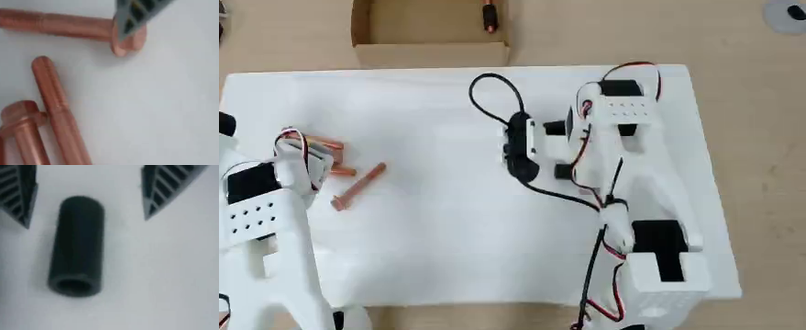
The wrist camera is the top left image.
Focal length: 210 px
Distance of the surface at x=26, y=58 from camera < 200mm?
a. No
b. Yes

b

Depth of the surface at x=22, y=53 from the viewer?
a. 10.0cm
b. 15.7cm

b

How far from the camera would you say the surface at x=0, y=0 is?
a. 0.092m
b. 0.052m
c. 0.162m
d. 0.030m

c

